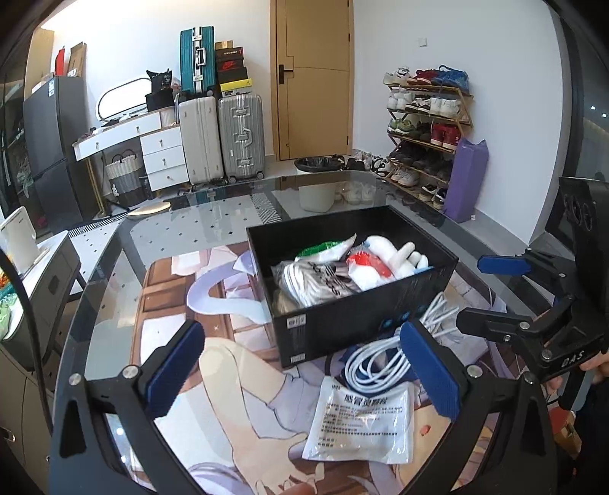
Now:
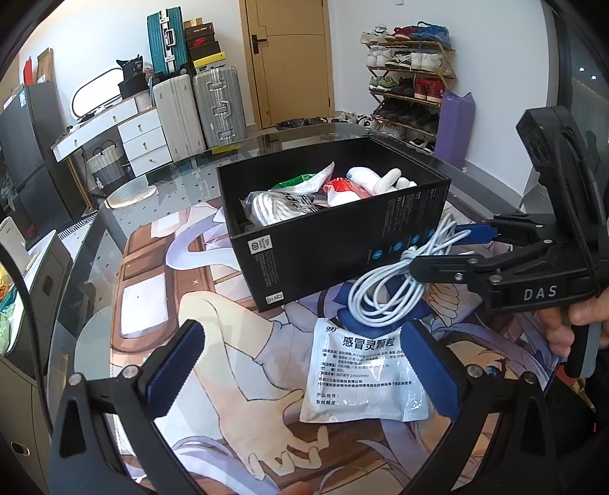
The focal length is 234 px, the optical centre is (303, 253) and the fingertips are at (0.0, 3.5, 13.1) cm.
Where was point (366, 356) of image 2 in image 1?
[362, 411]
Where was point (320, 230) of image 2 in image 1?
[345, 310]
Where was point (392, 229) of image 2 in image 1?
[404, 303]
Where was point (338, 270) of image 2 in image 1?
[349, 338]
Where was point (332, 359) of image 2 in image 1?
[334, 411]
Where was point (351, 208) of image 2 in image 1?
[370, 293]
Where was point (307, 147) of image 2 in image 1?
[332, 214]
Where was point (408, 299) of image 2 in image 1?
[398, 369]
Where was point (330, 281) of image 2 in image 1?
[342, 346]
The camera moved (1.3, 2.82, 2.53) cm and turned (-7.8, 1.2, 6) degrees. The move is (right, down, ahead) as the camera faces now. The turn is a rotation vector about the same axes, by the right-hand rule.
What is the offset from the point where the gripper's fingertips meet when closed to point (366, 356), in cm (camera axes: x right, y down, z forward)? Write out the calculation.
In image 1: (362, 411)
Lens distortion: too large to triangulate
Depth ~ 13.4 cm
Right of the camera ~ 4.0 cm
Down from the camera ~ 6.5 cm
Offset = (right, down, depth) - fingertips = (4.0, 6.5, 13.4) - (0.0, 3.5, 13.1) = (4.0, 3.0, 0.3) cm
Is that point where the fingertips would close? no
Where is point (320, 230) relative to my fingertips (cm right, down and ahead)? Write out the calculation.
In image 1: (345, 310)
Lens distortion: small
Corrected for the turn = (345, 310) rotated by (7.8, -1.2, -6) degrees = (343, 273)
Shift in y = 273 - 230 = 43 px
Pixels from centre = 273 - 253 = 20 px
Depth = (focal length * move down - pixels from centre * move ahead) / shift = (234 * 2.82 - 20 * 2.53) / 43 = (659.88 - 50.6) / 43 = 609.28 / 43 = 14.2 cm
Right of the camera = (x - centre x) * depth / focal length = (320 - 303) * 14.2 / 234 = 1.0 cm
Down from the camera = (y - centre y) * depth / focal length = (230 - 253) * 14.2 / 234 = -1.4 cm
Offset = (right, down, depth) - fingertips = (1.0, -1.4, 14.2) - (0.0, 3.5, 13.1) = (1.0, -4.9, 1.1) cm
Is that point where the fingertips would close? no
